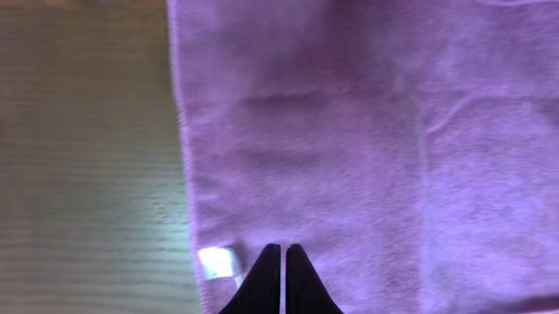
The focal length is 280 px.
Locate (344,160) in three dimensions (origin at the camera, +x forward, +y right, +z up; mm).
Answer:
(170, 37, -2)

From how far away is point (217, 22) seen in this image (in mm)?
153

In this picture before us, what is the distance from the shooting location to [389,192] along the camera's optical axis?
0.175 meters

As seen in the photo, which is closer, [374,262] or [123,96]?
[123,96]

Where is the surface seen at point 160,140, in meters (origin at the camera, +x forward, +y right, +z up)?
(0.161, -0.069, 0.009)

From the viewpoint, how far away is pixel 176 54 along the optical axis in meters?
0.154

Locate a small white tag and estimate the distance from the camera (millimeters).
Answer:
[215, 261], 174 millimeters

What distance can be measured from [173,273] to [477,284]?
200 mm

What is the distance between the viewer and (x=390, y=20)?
0.159 m

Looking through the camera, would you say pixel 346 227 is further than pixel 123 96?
Yes

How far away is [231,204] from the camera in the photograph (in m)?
0.169

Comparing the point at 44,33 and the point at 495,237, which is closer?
the point at 44,33

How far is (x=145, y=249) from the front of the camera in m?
0.170

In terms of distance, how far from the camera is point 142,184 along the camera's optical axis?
0.539ft

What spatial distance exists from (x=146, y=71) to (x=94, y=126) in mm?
43

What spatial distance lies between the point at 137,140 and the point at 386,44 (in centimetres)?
15.2

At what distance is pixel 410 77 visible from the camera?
0.165 metres

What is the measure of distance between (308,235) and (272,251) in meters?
0.095
